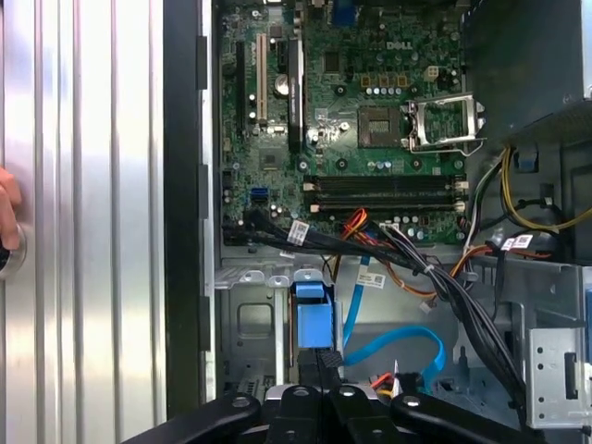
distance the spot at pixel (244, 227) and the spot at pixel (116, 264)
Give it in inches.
6.1
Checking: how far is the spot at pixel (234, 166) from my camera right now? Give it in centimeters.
36.4
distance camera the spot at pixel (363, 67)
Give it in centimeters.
37.2
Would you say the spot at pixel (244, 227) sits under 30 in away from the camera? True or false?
true
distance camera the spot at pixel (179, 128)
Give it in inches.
8.2
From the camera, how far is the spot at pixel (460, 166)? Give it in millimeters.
369
